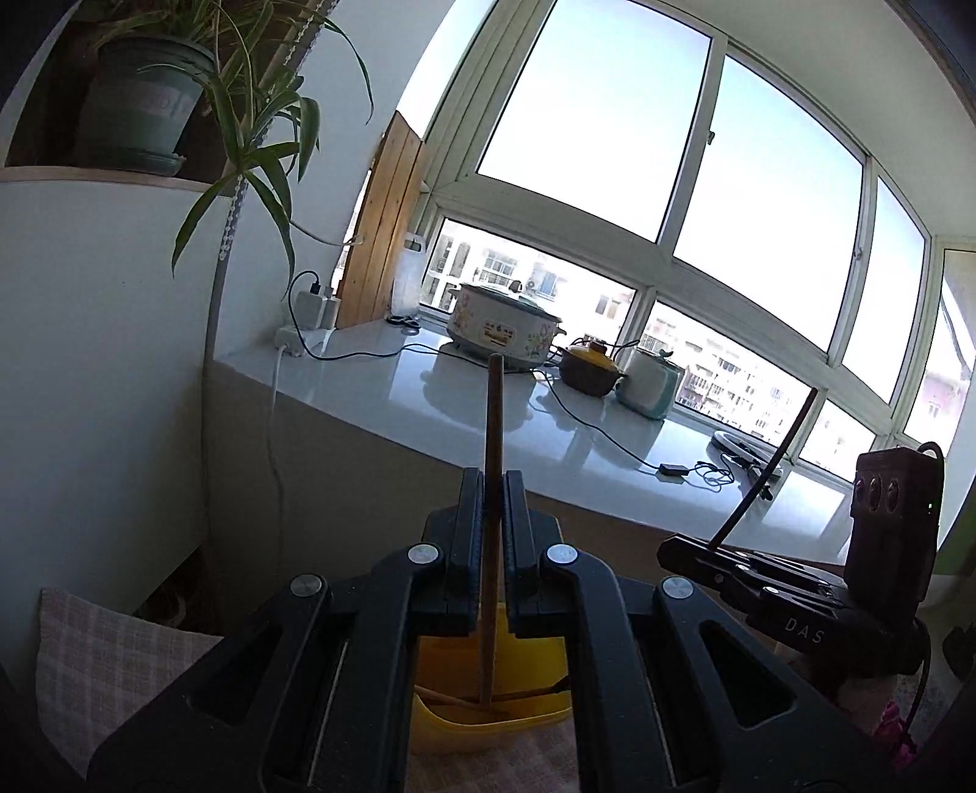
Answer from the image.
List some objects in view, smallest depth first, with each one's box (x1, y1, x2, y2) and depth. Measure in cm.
- white power strip: [274, 325, 335, 357], 48.2 cm
- wooden board: [337, 113, 426, 328], 69.9 cm

